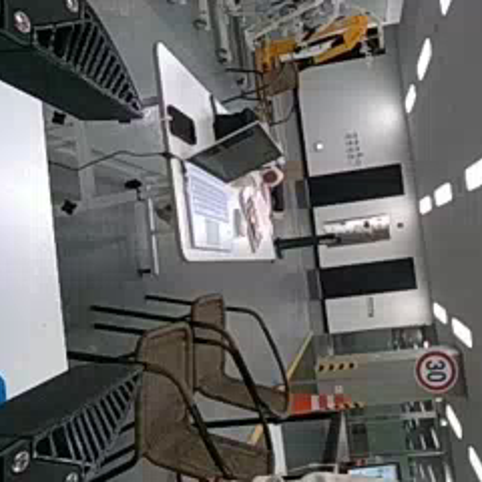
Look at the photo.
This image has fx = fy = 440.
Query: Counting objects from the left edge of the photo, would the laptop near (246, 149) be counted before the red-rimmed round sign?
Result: Yes.
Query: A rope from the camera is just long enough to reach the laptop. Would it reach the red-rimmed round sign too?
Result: No.
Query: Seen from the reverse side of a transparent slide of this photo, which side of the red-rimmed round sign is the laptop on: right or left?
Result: Right.
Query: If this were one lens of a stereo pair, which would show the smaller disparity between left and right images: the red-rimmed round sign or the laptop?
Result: The red-rimmed round sign.
